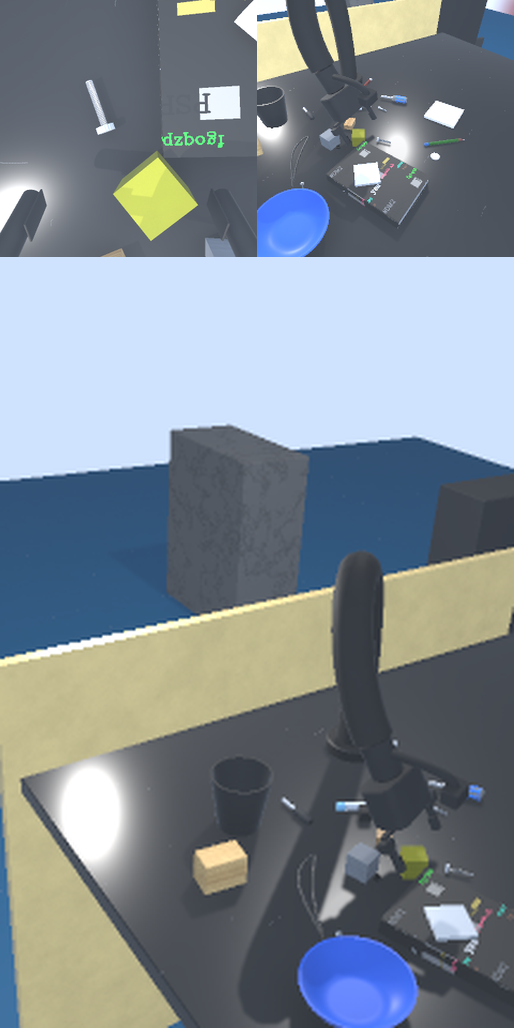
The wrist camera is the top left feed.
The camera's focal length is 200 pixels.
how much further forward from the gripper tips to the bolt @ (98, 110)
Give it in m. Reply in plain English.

0.044 m more.

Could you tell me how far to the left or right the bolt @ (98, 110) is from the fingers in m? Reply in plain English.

Approximately 0.018 m left.

